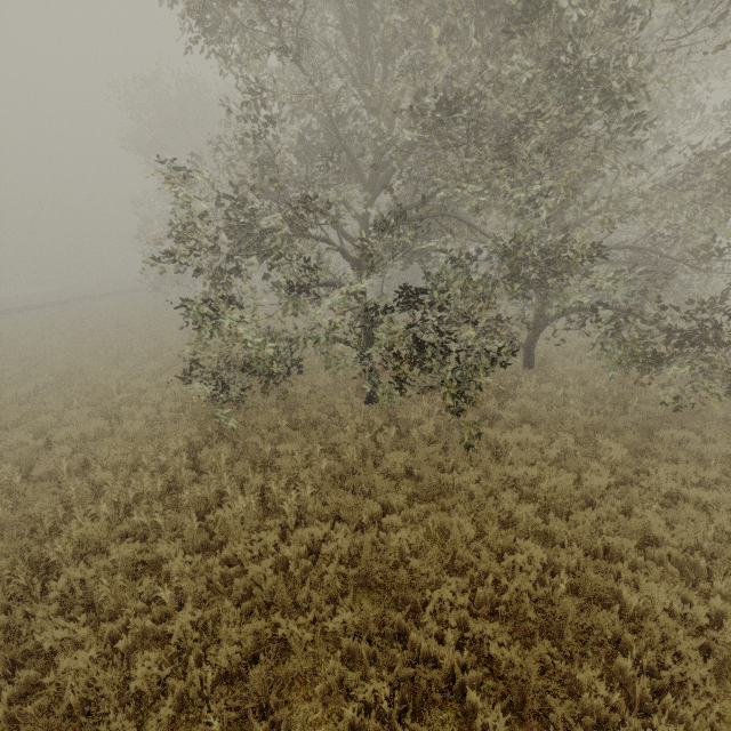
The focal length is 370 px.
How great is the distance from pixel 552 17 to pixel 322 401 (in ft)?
31.4

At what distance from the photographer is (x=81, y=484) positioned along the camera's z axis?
7547 mm

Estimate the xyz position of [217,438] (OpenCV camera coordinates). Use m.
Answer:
(-4.08, 2.00, 10.09)

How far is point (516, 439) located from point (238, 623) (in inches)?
277

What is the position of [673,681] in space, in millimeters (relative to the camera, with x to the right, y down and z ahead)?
(3823, 3922, 4539)

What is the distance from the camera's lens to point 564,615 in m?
4.84

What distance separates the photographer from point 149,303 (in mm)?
34219

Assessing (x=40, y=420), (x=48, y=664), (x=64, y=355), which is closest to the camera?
(x=48, y=664)

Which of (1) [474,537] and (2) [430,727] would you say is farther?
(1) [474,537]

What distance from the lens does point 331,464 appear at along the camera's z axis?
848 centimetres

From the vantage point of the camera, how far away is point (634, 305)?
12.0 metres

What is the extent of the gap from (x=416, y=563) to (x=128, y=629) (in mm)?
4386

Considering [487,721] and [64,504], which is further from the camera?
[64,504]

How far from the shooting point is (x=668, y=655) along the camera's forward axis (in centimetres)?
439

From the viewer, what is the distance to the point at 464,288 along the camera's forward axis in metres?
7.14

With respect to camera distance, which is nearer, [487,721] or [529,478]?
[487,721]

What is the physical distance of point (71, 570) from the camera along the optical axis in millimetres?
6184

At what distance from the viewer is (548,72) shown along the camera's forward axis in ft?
18.5

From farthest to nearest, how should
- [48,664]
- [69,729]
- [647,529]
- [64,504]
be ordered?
1. [64,504]
2. [647,529]
3. [48,664]
4. [69,729]

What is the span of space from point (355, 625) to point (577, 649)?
9.59 ft

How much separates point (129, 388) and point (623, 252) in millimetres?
19590

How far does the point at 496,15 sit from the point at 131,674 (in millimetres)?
11502
